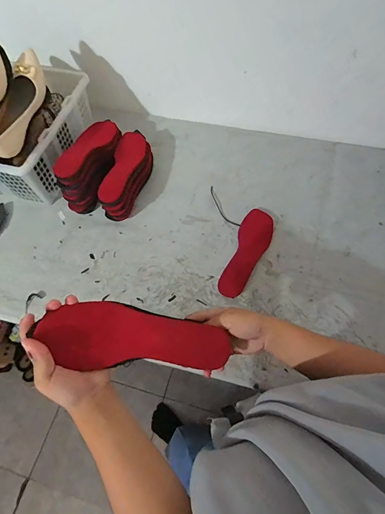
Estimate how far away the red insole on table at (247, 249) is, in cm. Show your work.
Edge pixels: (263, 211), (230, 298)
Real size ≈ 21.2 cm
Size in pixels = √((263 − 230)² + (298 − 211)²) = 93 px
Focal length ≈ 320 px
Distance from the camera = focal length × real size / size in pixels = 320 × 21.2 / 93 = 72.9 cm
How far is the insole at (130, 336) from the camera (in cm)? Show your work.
Edge pixels: (27, 336), (229, 336)
Real size ≈ 25.0 cm
Size in pixels = 229 − 27 = 202 px
Distance from the camera = focal length × real size / size in pixels = 320 × 25.0 / 202 = 39.6 cm
